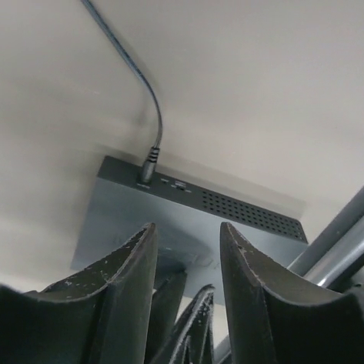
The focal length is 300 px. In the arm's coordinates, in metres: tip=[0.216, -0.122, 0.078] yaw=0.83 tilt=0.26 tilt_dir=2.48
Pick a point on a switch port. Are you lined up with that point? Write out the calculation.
Switch port: at (145, 183)
Where the gripper would land: (190, 158)
Error right in the image ≈ -0.029 m
Error up in the image ≈ -0.011 m
Image right, in the arm's axes = (cos(yaw), sin(yaw)) = (cos(0.83), sin(0.83)) = (0.675, 0.738)
Image up, in the arm's axes = (-sin(yaw), cos(yaw)) = (-0.738, 0.675)
Move = error right * image right + error up * image up = -0.029 * (0.675, 0.738) + (-0.011) * (-0.738, 0.675) = (-0.011, -0.029) m
New position = tip + move = (0.216, -0.122) + (-0.011, -0.029) = (0.205, -0.151) m
Length of the move = sqrt((-0.011)^2 + (-0.029)^2) = 0.031 m
Lined up (within 0.02 m)? 0.031 >= 0.02, so no
